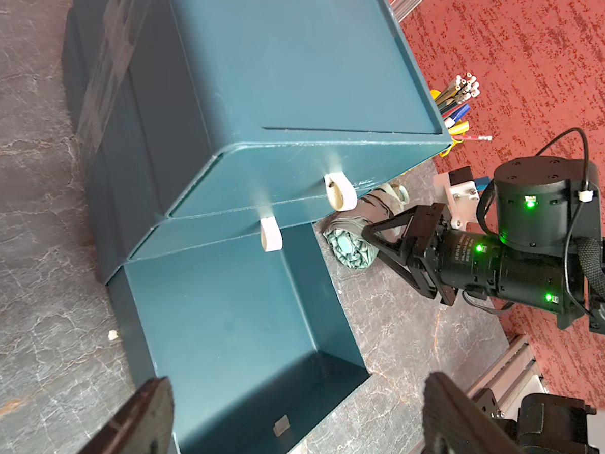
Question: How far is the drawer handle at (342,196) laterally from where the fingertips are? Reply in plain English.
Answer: To line the gripper up with the drawer handle at (342,196), it needs to move 0.027 m right.

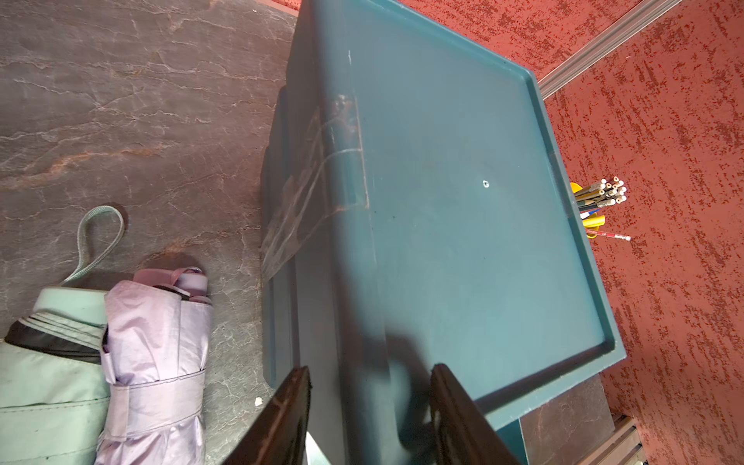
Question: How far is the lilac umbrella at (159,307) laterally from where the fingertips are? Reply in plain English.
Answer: To line the gripper up with the lilac umbrella at (159,307), it needs to move 0.151 m left.

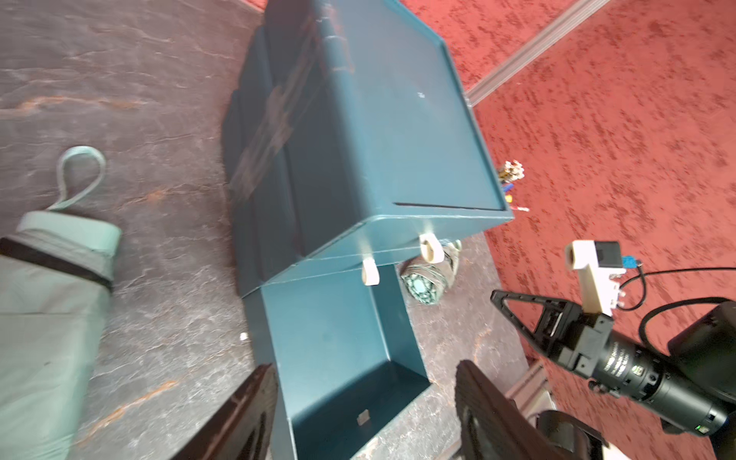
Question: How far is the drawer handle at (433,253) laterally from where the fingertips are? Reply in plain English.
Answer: To line the gripper up with the drawer handle at (433,253), it needs to move 0.053 m right.

